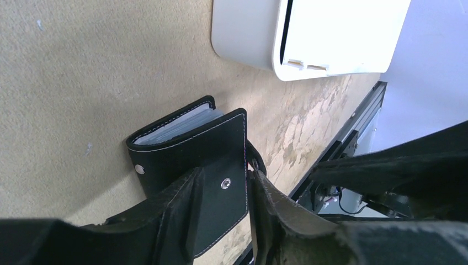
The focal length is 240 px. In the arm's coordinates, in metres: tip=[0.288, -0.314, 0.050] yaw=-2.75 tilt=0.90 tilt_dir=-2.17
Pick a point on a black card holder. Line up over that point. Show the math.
Black card holder: at (208, 147)
Spot straight below the gripper: (210, 165)
Error right in the image ≈ -0.001 m
Error up in the image ≈ 0.013 m
Image right, in the arm's axes = (cos(yaw), sin(yaw)) = (cos(-2.75), sin(-2.75)) = (-0.924, -0.382)
Image up, in the arm's axes = (-sin(yaw), cos(yaw)) = (0.382, -0.924)
Move = error right × image right + error up × image up = -0.001 × (-0.924, -0.382) + 0.013 × (0.382, -0.924) = (0.006, -0.012) m
New position = tip + move = (0.288, -0.314) + (0.006, -0.012) = (0.294, -0.326) m
Distance to move = √(0.006² + (-0.012)²) = 0.013 m
Lined up to begin with (within 0.02 m)? 0.013 < 0.02, so yes
